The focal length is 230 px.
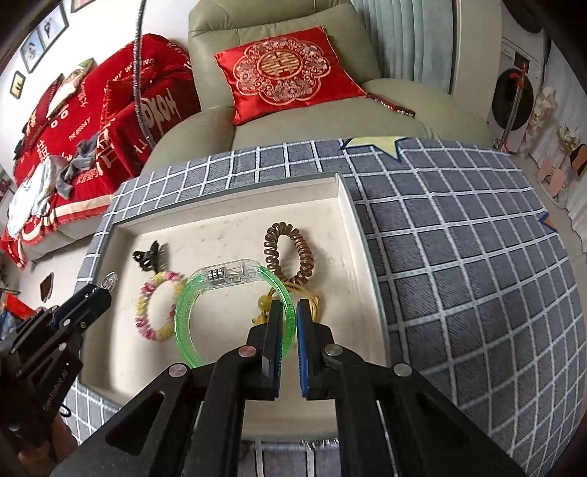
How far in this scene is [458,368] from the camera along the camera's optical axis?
0.407 feet

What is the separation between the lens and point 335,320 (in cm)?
16.6

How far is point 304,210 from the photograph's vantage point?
0.226 metres

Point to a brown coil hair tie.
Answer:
[289, 252]

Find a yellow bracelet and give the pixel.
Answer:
(315, 304)

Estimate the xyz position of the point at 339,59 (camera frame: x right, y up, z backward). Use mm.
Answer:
(199, 730, -616)

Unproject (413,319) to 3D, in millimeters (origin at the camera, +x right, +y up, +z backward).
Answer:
(101, -55, -155)

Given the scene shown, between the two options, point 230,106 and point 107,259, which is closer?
point 107,259

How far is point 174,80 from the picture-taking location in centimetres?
78.9

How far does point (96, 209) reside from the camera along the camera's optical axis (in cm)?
75.8

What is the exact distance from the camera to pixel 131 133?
0.554m

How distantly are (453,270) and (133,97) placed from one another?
3.772 feet

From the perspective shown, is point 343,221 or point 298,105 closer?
point 343,221

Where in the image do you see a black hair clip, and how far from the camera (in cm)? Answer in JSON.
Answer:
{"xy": [150, 254], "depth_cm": 21.3}

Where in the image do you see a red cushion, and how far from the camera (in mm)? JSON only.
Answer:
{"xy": [286, 69], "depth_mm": 529}

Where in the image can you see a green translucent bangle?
[191, 315]

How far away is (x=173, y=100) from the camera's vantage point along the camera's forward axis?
80.8cm

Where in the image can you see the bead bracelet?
[146, 312]

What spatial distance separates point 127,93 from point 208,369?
1084mm

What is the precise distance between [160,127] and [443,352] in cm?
106.2

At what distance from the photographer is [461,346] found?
13.2cm

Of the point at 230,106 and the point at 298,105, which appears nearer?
the point at 298,105

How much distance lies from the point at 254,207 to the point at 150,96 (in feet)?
3.015
